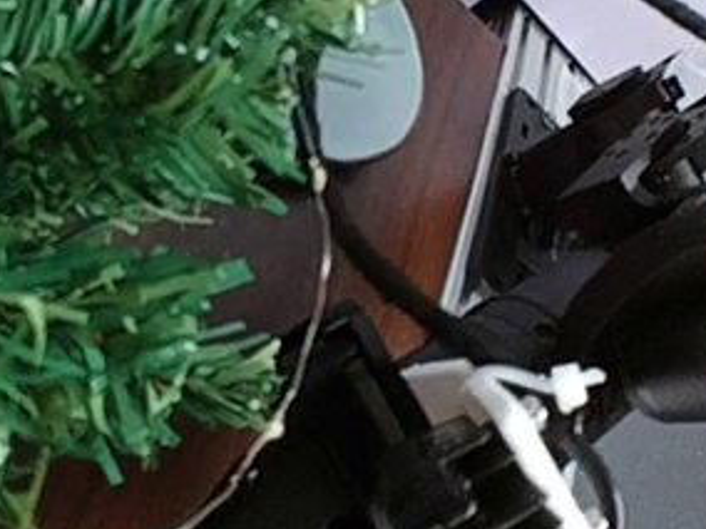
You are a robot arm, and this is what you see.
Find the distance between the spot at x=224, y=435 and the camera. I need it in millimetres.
338

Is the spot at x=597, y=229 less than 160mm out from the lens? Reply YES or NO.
NO.

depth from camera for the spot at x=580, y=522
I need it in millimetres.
127

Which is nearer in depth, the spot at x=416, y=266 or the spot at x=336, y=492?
spot at x=336, y=492

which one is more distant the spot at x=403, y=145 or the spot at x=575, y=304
spot at x=403, y=145

